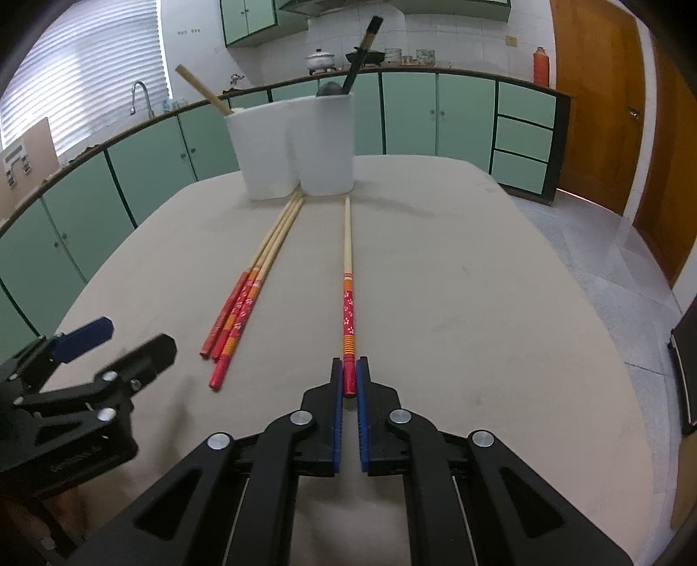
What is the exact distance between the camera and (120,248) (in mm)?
307

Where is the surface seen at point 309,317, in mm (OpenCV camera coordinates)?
(-25, 13, 169)

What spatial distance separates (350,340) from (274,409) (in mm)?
55

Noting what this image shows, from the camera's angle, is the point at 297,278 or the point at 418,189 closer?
the point at 297,278

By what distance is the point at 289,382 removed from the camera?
0.136 meters

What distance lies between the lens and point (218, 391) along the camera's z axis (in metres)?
0.134

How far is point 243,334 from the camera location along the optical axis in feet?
0.535

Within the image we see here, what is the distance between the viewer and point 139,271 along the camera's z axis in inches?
9.53

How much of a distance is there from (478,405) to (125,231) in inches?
66.60

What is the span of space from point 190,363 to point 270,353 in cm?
5.8

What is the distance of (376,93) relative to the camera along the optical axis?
138.5cm

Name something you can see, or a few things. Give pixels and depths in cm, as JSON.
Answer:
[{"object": "table", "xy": [479, 305], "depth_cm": 16.1}, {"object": "single chopstick", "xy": [347, 270], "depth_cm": 19.0}, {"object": "dark-handled ladle", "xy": [353, 71], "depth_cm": 19.8}]

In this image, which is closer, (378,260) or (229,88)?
(378,260)

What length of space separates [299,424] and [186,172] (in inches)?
69.47

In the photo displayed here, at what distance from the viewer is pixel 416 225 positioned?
0.781 ft

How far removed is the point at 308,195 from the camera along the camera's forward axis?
314 millimetres

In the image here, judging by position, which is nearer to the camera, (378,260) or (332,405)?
(332,405)

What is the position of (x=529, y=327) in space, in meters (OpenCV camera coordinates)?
(0.116, 0.020, 0.143)
